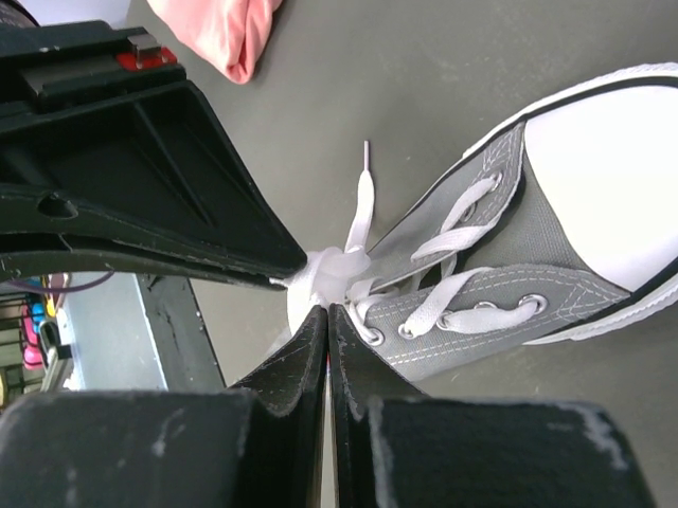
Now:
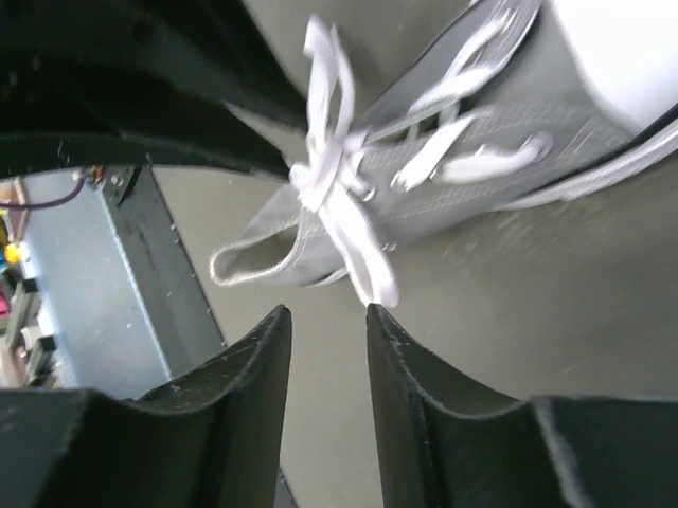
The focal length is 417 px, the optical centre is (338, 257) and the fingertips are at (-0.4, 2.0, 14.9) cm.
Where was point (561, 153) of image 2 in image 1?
[559, 310]
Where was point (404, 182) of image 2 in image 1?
[410, 330]
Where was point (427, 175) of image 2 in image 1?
[431, 326]
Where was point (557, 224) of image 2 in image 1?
[564, 363]
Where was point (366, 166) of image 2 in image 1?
[373, 314]
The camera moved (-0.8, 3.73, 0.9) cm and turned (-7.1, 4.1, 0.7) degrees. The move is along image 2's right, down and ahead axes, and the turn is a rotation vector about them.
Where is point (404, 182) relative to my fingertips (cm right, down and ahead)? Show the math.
In image 1: (410, 330)
Lens distortion: small
Without the rotation = (410, 330) rotated by (7.1, -4.1, -0.7) degrees = (379, 276)
Disparity in y = 276 - 182 = 94 px
Pixels from centre = 276 - 257 = 19 px
Depth = (focal length × move down - pixels from centre × move ahead) / disparity = (417 × 3.73 - 19 × 0.9) / 94 = (1555.41 - 17.1) / 94 = 1538.31 / 94 = 16.4 cm
Right of the camera = (x - centre x) × depth / focal length = (404 - 338) × 16.4 / 417 = 2.6 cm
Down from the camera = (y - centre y) × depth / focal length = (182 - 257) × 16.4 / 417 = -2.9 cm
Offset = (right, down, depth) - fingertips = (2.6, -2.9, 16.4) - (-0.4, 2.0, 14.9) = (3.0, -4.9, 1.5) cm
Between the fingers? no
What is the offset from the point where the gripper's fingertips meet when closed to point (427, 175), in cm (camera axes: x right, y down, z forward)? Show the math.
In image 1: (431, 326)
Lens distortion: small
Without the rotation = (431, 326) rotated by (7.1, -4.1, -0.7) degrees = (400, 272)
Disparity in y = 272 - 175 = 97 px
Pixels from centre = 272 - 257 = 15 px
Depth = (focal length × move down - pixels from centre × move ahead) / disparity = (417 × 3.73 - 15 × 0.9) / 97 = (1555.41 - 13.5) / 97 = 1541.91 / 97 = 15.9 cm
Right of the camera = (x - centre x) × depth / focal length = (427 - 338) × 15.9 / 417 = 3.4 cm
Down from the camera = (y - centre y) × depth / focal length = (175 - 257) × 15.9 / 417 = -3.1 cm
Offset = (right, down, depth) - fingertips = (3.4, -3.1, 15.9) - (-0.4, 2.0, 14.9) = (3.8, -5.1, 1.0) cm
Between the fingers? no
